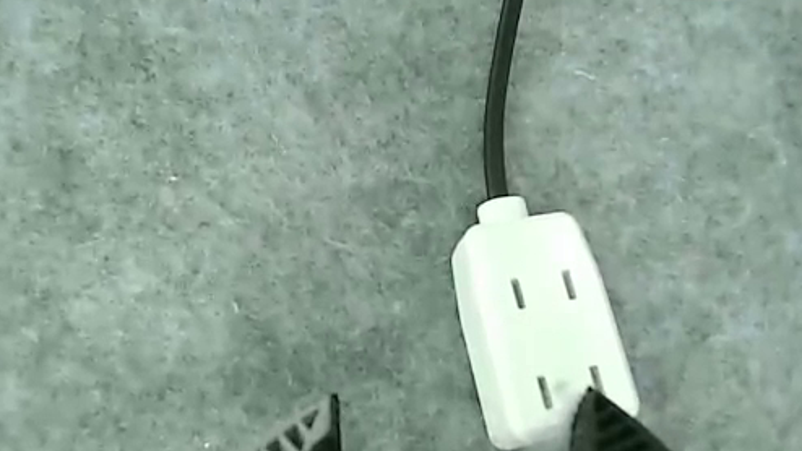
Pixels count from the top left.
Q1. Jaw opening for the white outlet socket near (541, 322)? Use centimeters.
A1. 3.4 cm

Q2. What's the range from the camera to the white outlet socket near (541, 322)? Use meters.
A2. 0.158 m

